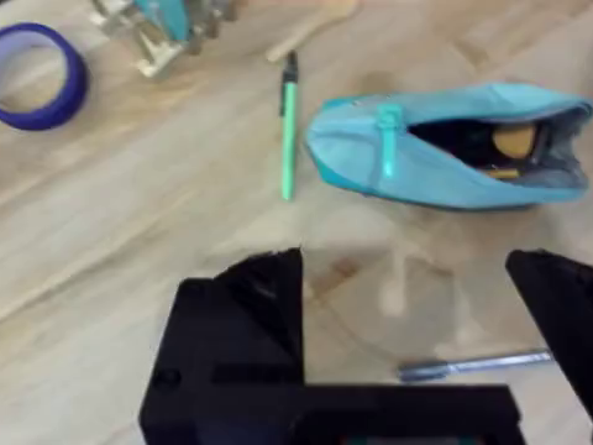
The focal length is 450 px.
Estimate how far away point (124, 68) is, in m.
0.436
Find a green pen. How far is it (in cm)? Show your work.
Location: (292, 68)
Edge pixels: (286, 199), (290, 52)
Size in the image = √((290 − 286)² + (199 − 52)²) = 147 px
Real size ≈ 14.6 cm
Depth = focal length × real size ÷ size in the image = 450 × 14.6 ÷ 147 = 44.7 cm
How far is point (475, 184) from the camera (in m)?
0.339
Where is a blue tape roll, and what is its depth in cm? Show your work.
Location: (26, 36)
Edge pixels: (6, 123), (52, 30)
Size in the image = √((52 − 6)² + (123 − 30)²) = 104 px
Real size ≈ 9.5 cm
Depth = focal length × real size ÷ size in the image = 450 × 9.5 ÷ 104 = 41.1 cm
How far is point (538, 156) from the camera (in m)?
0.399
